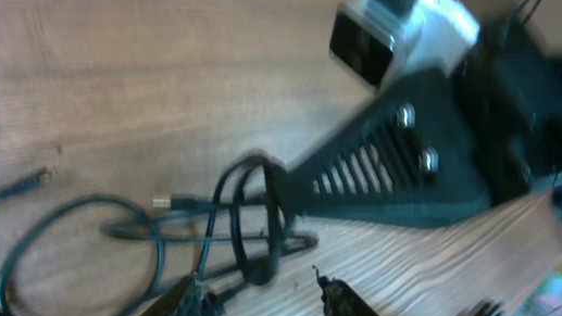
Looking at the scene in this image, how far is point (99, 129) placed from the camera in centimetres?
25.2

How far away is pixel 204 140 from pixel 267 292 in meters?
0.150

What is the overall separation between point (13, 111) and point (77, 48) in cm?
6.3

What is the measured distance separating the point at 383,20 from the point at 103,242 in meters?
0.229

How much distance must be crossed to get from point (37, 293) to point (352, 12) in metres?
0.256

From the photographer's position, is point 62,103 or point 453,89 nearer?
point 453,89

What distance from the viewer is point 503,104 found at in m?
0.128

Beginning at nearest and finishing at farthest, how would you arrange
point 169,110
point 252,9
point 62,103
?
point 62,103, point 169,110, point 252,9

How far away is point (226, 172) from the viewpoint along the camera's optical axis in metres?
0.311

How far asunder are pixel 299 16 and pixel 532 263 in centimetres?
65.2

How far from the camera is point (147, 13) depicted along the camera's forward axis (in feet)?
0.934

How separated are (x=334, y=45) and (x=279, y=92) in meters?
0.155

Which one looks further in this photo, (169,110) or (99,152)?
(169,110)

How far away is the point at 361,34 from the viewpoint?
0.618 ft

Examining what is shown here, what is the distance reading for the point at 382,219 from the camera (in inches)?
5.87

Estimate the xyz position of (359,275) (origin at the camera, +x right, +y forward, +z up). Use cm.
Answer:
(8.8, 39.6, -13.2)

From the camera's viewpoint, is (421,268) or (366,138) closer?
(366,138)

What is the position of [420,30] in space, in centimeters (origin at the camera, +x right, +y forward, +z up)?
(6.8, 17.6, 6.2)

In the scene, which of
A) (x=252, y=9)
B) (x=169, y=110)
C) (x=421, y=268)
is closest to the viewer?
(x=169, y=110)

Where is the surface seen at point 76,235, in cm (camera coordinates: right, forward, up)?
(-14.1, 23.5, -5.3)

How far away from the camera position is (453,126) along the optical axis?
141mm

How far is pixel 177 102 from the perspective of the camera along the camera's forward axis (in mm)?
291

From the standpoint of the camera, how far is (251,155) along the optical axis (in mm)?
328
